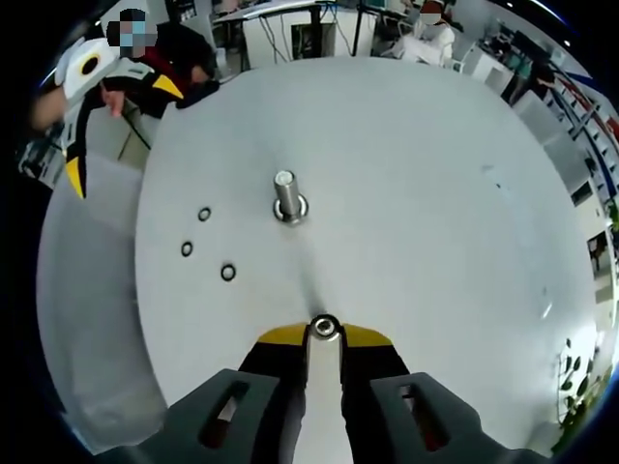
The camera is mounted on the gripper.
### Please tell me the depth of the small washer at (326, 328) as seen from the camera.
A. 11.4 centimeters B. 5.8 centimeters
A

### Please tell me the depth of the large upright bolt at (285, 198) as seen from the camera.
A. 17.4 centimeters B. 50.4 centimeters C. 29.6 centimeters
A

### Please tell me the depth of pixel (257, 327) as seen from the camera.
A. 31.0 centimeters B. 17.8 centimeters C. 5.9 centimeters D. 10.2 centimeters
B

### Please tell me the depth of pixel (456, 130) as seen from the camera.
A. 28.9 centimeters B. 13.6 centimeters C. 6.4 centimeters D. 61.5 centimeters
A

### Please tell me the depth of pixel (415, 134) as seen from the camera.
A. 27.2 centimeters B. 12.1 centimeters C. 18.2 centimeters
A

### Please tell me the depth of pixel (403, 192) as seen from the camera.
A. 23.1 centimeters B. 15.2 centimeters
A

